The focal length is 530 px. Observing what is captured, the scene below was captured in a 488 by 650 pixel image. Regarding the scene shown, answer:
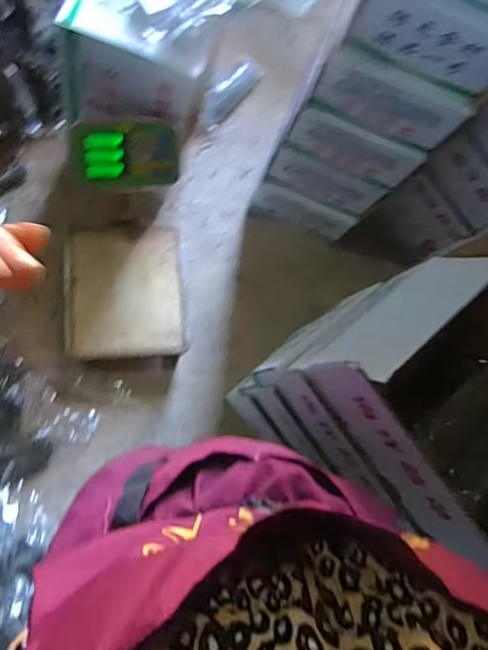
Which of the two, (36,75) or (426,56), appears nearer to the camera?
(426,56)

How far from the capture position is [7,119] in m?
1.295

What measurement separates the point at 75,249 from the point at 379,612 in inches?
47.23

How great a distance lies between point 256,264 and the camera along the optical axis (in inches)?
57.99

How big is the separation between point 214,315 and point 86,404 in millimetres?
412

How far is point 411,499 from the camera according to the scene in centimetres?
75.6

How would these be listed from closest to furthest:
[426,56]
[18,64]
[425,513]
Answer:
[425,513] → [426,56] → [18,64]

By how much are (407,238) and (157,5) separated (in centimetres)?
86.5

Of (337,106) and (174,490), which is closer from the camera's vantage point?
(174,490)

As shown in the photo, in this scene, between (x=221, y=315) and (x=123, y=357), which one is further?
(x=221, y=315)

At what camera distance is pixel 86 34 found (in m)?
0.955

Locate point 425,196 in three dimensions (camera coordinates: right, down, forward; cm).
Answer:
(45.7, -33.4, 138.7)

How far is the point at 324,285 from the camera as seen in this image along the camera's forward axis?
4.871 ft

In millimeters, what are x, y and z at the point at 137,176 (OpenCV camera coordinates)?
(-242, -340, 1162)

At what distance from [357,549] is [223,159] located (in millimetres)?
1413

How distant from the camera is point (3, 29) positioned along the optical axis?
1202 millimetres

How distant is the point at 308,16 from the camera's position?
1.676m

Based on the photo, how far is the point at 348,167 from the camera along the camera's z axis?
1.190 m

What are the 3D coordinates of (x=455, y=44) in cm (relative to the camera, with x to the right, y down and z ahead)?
(34.1, -45.9, 86.2)

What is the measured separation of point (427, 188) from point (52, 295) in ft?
3.274

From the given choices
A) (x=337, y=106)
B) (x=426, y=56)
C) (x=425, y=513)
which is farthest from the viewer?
(x=337, y=106)

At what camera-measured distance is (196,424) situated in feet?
4.581

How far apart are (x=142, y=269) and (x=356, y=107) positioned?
62.7 cm
